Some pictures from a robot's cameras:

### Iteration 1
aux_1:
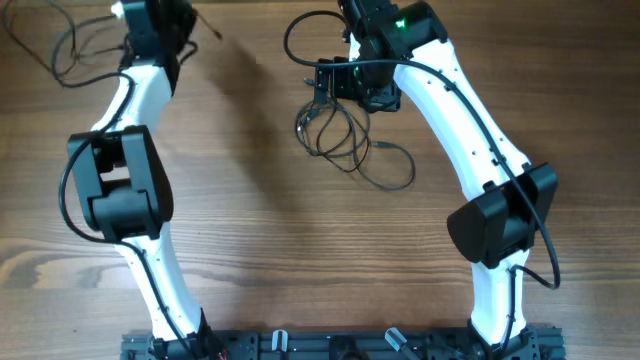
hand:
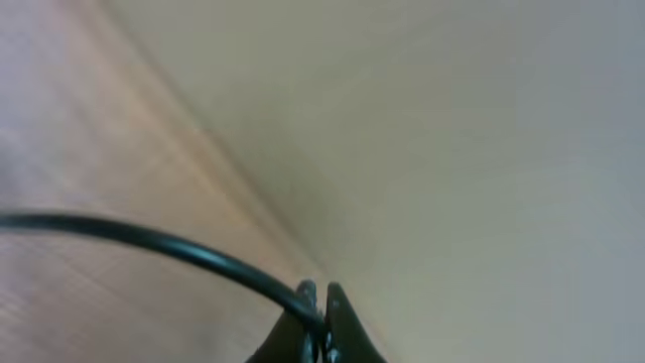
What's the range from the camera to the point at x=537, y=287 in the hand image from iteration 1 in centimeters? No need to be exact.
approx. 23 centimeters

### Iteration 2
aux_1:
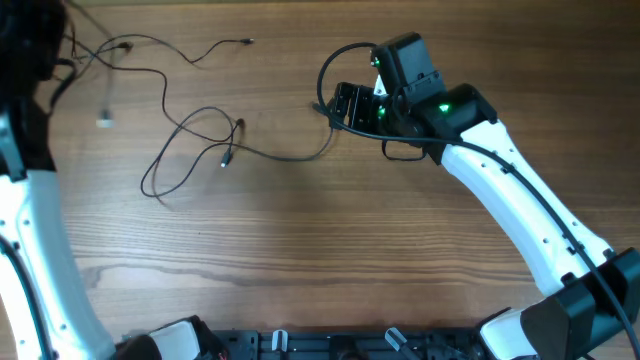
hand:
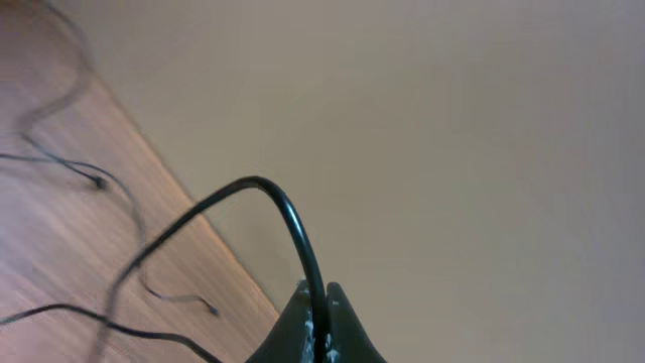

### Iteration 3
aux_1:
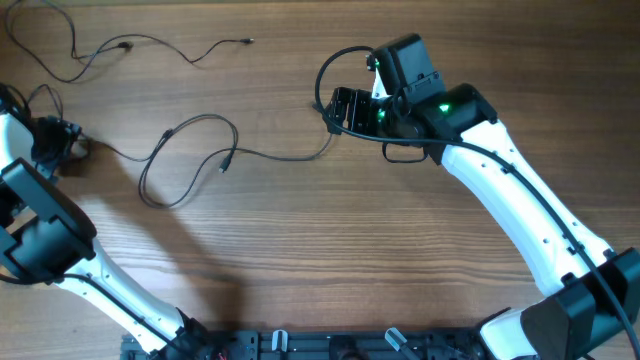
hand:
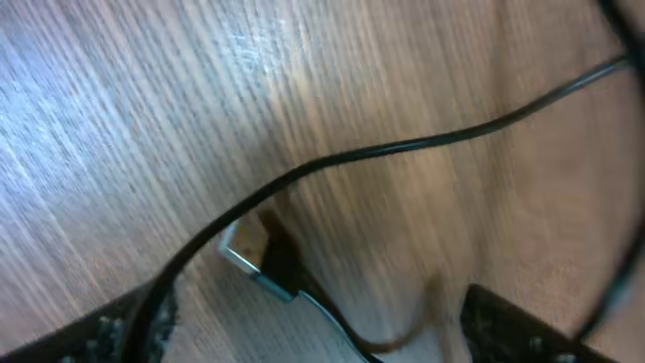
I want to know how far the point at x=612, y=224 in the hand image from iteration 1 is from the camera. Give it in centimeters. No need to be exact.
approx. 18 centimeters
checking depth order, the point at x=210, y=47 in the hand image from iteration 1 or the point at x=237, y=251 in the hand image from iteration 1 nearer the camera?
the point at x=210, y=47 in the hand image from iteration 1
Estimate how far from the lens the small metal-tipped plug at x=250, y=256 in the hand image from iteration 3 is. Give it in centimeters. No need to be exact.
approx. 9 centimeters
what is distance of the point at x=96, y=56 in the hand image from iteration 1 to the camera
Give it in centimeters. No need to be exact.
approx. 20 centimeters
